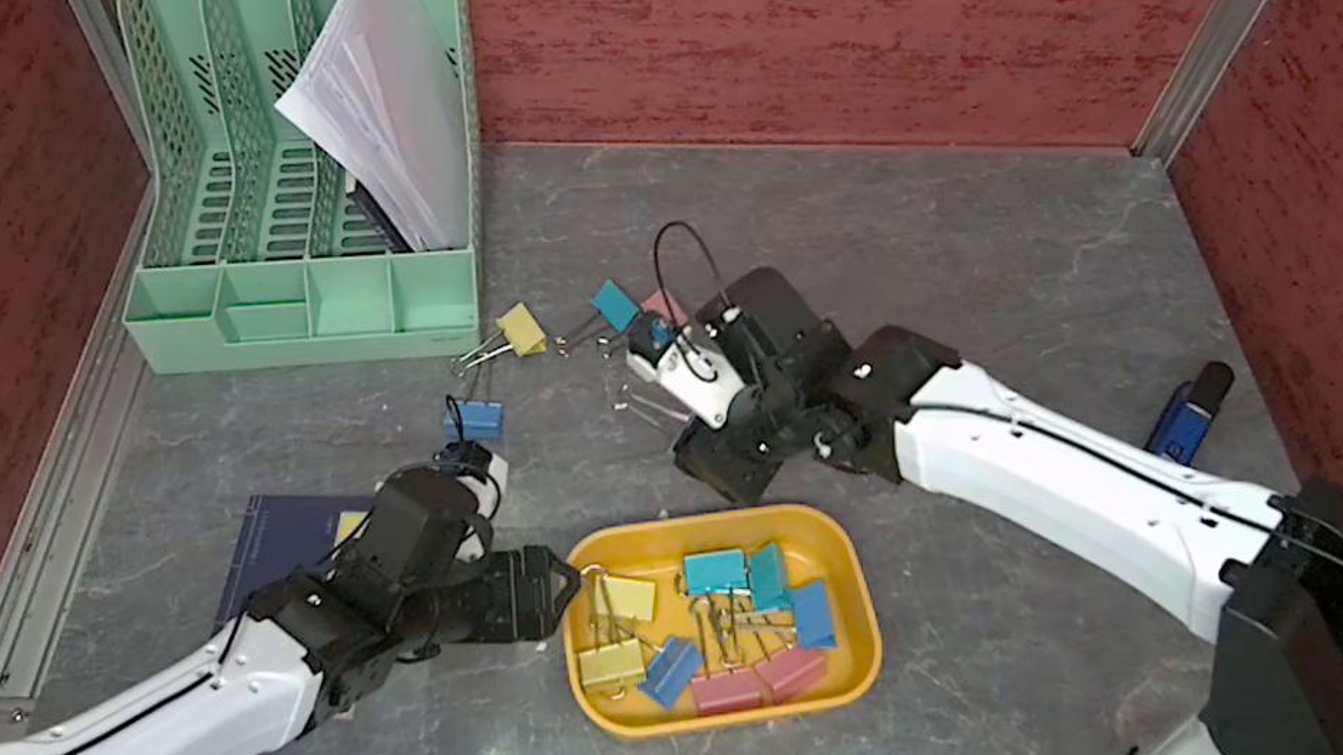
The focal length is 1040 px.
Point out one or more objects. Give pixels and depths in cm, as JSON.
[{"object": "pink binder clip back", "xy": [738, 689], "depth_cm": 84.5}, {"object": "yellow plastic storage box", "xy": [720, 621], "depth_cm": 87.6}, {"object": "olive yellow binder clip", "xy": [624, 599], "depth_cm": 86.8}, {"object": "pink binder clip", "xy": [793, 674], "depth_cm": 83.1}, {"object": "teal binder clip", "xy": [770, 565], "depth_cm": 88.7}, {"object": "yellow binder clip", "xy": [605, 662], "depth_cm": 83.5}]
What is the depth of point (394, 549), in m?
0.66
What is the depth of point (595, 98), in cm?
121.3
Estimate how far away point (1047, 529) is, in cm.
53.4
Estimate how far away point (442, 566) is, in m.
0.69
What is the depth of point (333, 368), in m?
1.04
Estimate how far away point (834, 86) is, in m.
1.20
